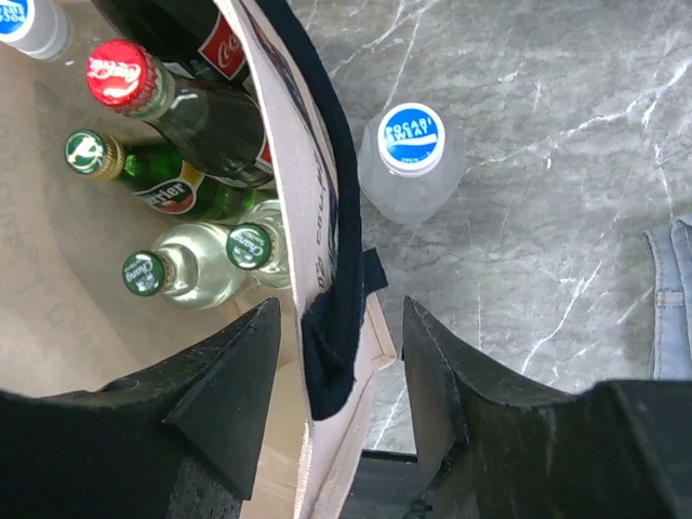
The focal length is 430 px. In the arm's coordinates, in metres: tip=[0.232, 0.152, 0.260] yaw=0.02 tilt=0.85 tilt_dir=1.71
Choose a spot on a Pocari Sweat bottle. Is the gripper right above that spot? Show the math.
Pocari Sweat bottle: at (412, 162)
Spot straight below the gripper: (388, 267)
Error right in the picture ≈ 0.025 m
Error up in the picture ≈ 0.059 m
Picture right, in the arm's axes = (cos(yaw), sin(yaw)) = (cos(0.02), sin(0.02)) = (1.000, 0.020)
Picture up, in the arm's axes = (-sin(yaw), cos(yaw)) = (-0.020, 1.000)
Move = error right * picture right + error up * picture up = 0.025 * (1.000, 0.020) + 0.059 * (-0.020, 1.000) = (0.024, 0.059) m
Target = tip + move = (0.232, 0.152) + (0.024, 0.059) = (0.256, 0.211) m
Length of the move = sqrt(0.024^2 + 0.059^2) = 0.064 m
Lined up (within 0.02 m)? 0.064 >= 0.02, so no
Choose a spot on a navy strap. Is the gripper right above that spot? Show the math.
Navy strap: at (328, 394)
Spot straight below the gripper: (388, 267)
Error right in the picture ≈ -0.004 m
Error up in the picture ≈ -0.031 m
Picture right, in the arm's axes = (cos(yaw), sin(yaw)) = (cos(0.02), sin(0.02)) = (1.000, 0.020)
Picture up, in the arm's axes = (-sin(yaw), cos(yaw)) = (-0.020, 1.000)
Move = error right * picture right + error up * picture up = -0.004 * (1.000, 0.020) + (-0.031) * (-0.020, 1.000) = (-0.003, -0.031) m
Target = tip + move = (0.232, 0.152) + (-0.003, -0.031) = (0.229, 0.121) m
Length of the move = sqrt((-0.003)^2 + (-0.031)^2) = 0.031 m
Lined up (within 0.02 m)? 0.031 >= 0.02, so no
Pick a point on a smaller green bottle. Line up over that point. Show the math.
Smaller green bottle: at (149, 167)
Spot straight below the gripper: (388, 267)
Error right in the picture ≈ -0.141 m
Error up in the picture ≈ 0.071 m
Picture right, in the arm's axes = (cos(yaw), sin(yaw)) = (cos(0.02), sin(0.02)) = (1.000, 0.020)
Picture up, in the arm's axes = (-sin(yaw), cos(yaw)) = (-0.020, 1.000)
Move = error right * picture right + error up * picture up = -0.141 * (1.000, 0.020) + 0.071 * (-0.020, 1.000) = (-0.142, 0.068) m
Target = tip + move = (0.232, 0.152) + (-0.142, 0.068) = (0.090, 0.220) m
Length of the move = sqrt((-0.142)^2 + 0.068^2) = 0.157 m
Lined up before the move (within 0.02 m)? 0.157 >= 0.02, so no
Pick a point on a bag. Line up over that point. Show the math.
Bag: at (84, 334)
Spot straight below the gripper: (388, 267)
Error right in the picture ≈ -0.172 m
Error up in the picture ≈ -0.033 m
Picture right, in the arm's axes = (cos(yaw), sin(yaw)) = (cos(0.02), sin(0.02)) = (1.000, 0.020)
Picture up, in the arm's axes = (-sin(yaw), cos(yaw)) = (-0.020, 1.000)
Move = error right * picture right + error up * picture up = -0.172 * (1.000, 0.020) + (-0.033) * (-0.020, 1.000) = (-0.171, -0.036) m
Target = tip + move = (0.232, 0.152) + (-0.171, -0.036) = (0.061, 0.116) m
Length of the move = sqrt((-0.171)^2 + (-0.036)^2) = 0.175 m
Lined up before the move (within 0.02 m)? 0.175 >= 0.02, so no
